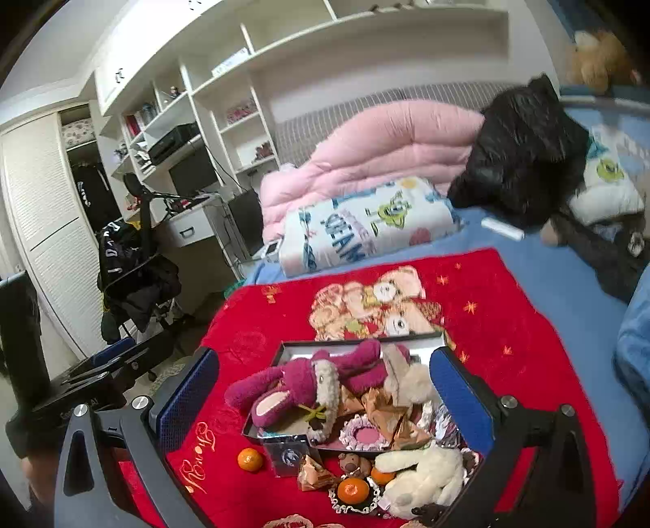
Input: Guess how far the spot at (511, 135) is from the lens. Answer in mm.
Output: 573 millimeters or so.
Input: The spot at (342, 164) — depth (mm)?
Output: Roughly 1051 millimeters.
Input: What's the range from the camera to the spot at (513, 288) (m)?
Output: Around 0.427 meters.
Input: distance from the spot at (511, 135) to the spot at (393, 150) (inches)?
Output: Estimated: 20.4 inches.
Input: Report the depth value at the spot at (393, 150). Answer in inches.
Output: The spot at (393, 150) sits about 37.6 inches away.
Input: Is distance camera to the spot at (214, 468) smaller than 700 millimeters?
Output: Yes.
